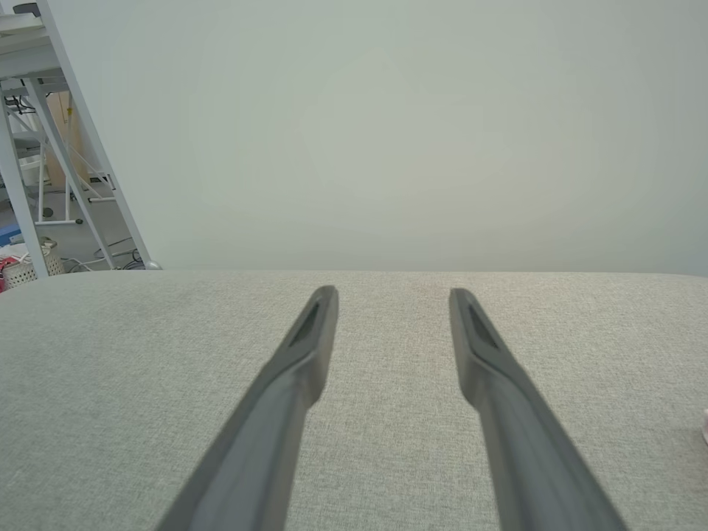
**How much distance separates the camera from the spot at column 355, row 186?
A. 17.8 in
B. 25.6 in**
B

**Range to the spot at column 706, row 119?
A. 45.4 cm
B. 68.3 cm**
A

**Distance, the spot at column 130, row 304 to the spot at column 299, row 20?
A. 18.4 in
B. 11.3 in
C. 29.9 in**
A

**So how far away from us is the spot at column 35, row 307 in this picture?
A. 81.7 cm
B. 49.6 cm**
B

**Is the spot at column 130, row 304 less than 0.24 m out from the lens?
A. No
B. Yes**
A

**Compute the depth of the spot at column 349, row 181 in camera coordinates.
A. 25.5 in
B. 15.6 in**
A

